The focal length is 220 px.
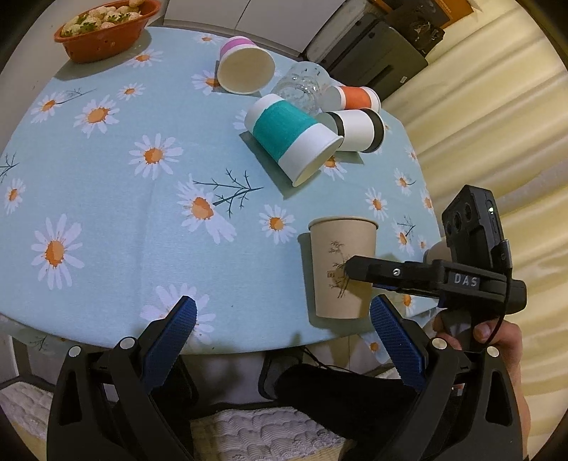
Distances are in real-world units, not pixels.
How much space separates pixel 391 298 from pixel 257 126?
27.7 centimetres

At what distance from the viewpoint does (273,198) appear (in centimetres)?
22.9

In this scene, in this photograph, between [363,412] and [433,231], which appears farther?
[433,231]

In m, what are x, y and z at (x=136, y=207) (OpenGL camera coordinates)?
(-0.128, 0.021, -0.158)

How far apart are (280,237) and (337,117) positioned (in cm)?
17.1

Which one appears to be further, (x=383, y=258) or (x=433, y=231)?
(x=433, y=231)

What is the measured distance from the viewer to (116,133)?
0.162m

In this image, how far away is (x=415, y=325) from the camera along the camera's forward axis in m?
0.078

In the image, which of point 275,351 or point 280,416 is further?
point 275,351

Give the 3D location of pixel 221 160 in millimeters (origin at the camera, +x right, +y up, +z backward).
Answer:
(-65, 73, -213)

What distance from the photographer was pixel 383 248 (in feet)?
0.958

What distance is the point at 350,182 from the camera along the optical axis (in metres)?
0.300

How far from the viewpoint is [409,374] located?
63mm

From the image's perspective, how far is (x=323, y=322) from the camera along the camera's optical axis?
0.693 ft

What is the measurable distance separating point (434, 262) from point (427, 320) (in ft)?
1.329

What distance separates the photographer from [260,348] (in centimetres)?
17.3

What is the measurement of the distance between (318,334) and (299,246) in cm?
9.4
